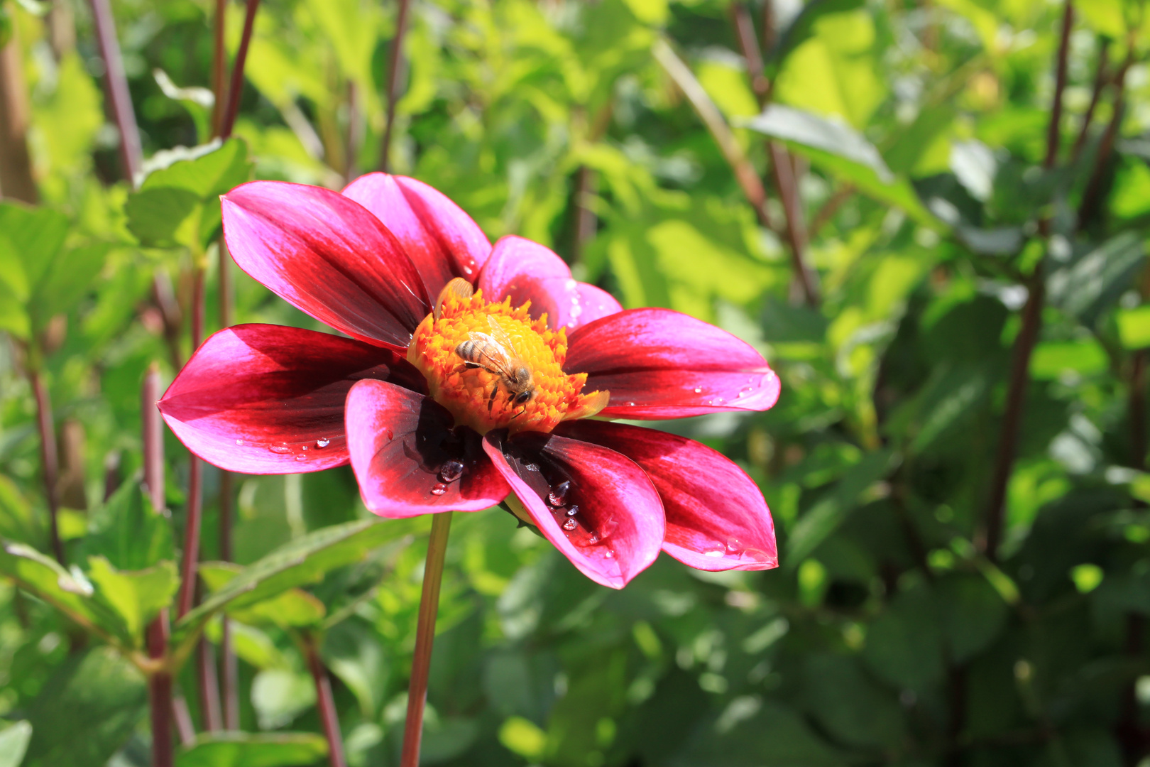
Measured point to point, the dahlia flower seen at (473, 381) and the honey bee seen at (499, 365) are 8 mm apart.
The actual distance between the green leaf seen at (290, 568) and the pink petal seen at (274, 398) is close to 38 mm.
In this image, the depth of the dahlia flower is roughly 210 mm.
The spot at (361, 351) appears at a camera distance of 211 mm.
